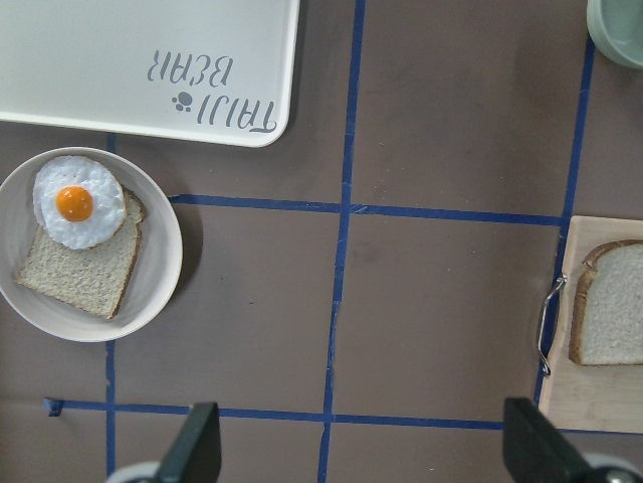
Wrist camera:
hmm, the plate at (157, 269)... left of my hand or right?
Answer:
left
How far forward is the plate at (157, 269), measured from the fingertips along where the gripper points?
Answer:
33.6 centimetres
